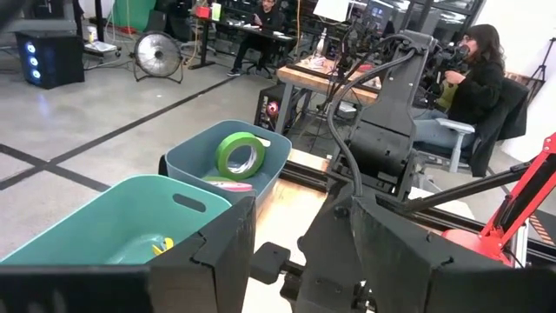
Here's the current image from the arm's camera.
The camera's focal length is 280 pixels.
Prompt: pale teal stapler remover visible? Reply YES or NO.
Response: NO

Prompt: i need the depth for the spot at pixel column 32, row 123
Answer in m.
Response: 2.18 metres

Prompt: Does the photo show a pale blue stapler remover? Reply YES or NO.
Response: NO

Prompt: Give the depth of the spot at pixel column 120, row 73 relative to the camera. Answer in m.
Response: 3.48 metres

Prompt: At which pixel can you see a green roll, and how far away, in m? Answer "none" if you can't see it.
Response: column 241, row 155, 0.70 metres

